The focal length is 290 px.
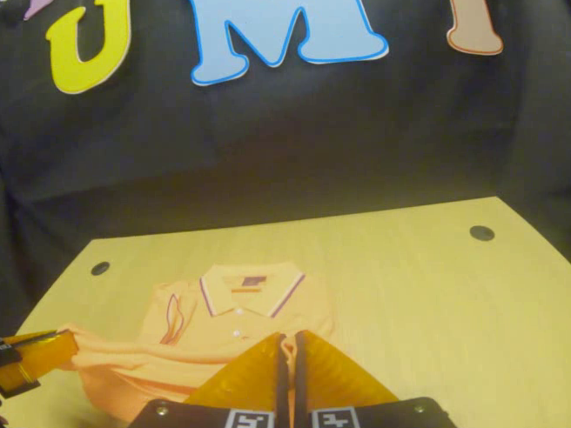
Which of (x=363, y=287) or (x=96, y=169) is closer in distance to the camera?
(x=363, y=287)

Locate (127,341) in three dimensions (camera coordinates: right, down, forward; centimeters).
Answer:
(-24.9, 22.5, 34.3)

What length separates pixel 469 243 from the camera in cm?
44.1

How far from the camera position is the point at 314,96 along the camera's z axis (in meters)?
0.441

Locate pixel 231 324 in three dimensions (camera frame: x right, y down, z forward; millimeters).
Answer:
(-79, 180, 367)

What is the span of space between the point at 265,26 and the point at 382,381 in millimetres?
606

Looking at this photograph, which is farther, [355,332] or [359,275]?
[359,275]

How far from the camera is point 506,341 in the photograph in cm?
24.1

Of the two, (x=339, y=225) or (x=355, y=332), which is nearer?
(x=355, y=332)

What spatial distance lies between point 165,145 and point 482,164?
685mm

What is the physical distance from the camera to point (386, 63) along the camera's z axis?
39.3 centimetres

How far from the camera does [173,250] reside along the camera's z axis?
0.571 m

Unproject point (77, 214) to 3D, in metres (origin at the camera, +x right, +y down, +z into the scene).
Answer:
(-0.570, -0.002, 0.607)

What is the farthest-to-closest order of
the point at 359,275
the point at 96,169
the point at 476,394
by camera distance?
1. the point at 96,169
2. the point at 359,275
3. the point at 476,394

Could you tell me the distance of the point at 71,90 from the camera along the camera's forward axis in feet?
1.381

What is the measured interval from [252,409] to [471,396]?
29.7 centimetres

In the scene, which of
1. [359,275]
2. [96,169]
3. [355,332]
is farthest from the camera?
[96,169]

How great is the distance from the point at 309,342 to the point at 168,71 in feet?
1.730

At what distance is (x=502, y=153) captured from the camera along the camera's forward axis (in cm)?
48.4

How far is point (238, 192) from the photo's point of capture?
1.867 feet

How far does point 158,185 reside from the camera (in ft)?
1.838

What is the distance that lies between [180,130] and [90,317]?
44.2 centimetres

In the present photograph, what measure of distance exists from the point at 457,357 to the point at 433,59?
53.5cm
